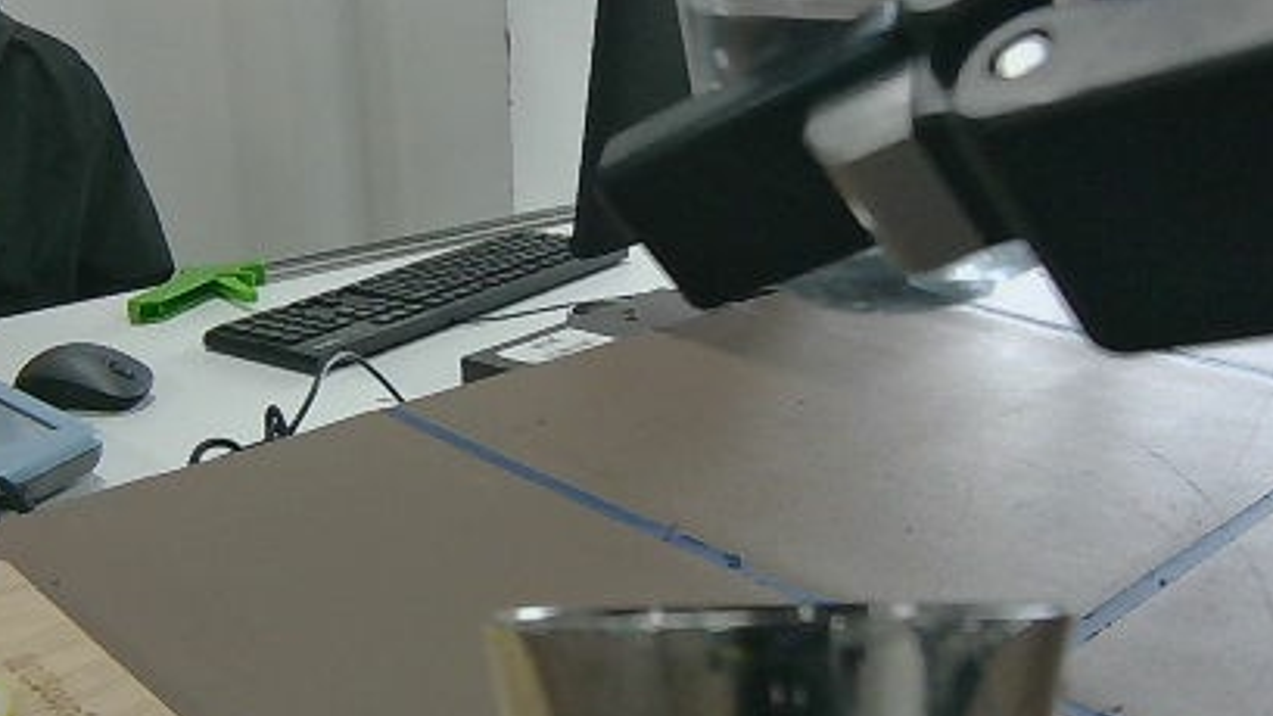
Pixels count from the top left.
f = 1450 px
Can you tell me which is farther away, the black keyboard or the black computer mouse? the black keyboard
